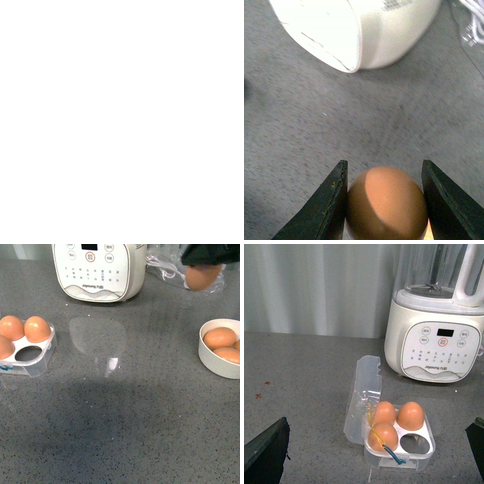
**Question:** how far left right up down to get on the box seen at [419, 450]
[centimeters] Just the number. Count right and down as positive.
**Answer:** 7.7, 17.2

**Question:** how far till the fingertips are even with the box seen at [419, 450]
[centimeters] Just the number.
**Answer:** 13.9

